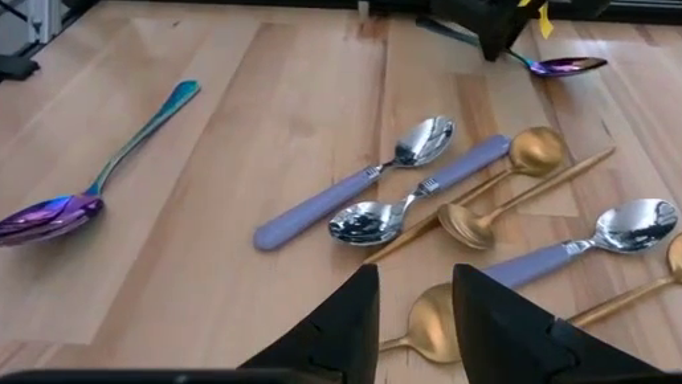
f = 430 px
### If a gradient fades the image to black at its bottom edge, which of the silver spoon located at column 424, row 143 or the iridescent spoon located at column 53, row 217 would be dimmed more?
the iridescent spoon

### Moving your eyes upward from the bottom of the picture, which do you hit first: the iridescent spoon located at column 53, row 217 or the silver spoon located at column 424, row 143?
the iridescent spoon

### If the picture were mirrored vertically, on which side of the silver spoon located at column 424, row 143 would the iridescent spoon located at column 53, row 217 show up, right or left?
left

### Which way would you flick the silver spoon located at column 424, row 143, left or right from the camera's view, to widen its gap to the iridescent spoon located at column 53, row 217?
right

